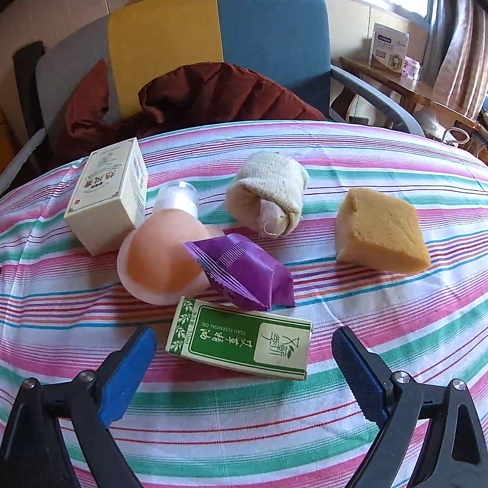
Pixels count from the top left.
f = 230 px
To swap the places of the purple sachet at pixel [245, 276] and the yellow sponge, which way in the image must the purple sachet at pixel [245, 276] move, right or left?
right
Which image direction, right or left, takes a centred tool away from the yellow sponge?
left
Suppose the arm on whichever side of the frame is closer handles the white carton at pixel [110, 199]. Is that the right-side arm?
no
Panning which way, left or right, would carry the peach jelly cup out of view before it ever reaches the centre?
right
